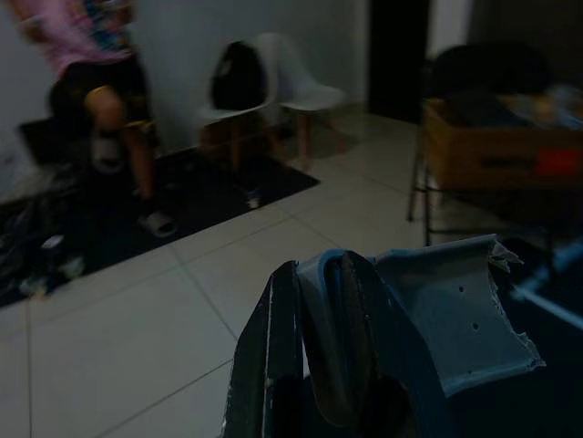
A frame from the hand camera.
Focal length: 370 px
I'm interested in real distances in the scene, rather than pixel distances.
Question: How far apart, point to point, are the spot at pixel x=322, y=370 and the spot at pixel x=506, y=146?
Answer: 104.0 cm

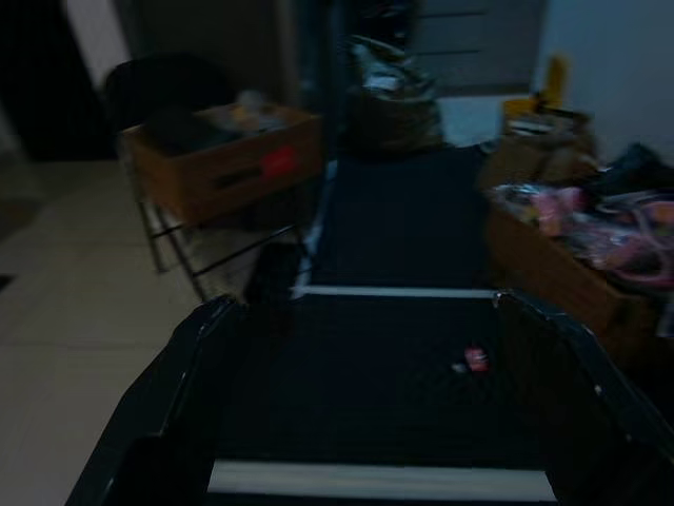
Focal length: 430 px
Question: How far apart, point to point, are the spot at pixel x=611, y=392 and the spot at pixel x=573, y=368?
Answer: 0.8 cm

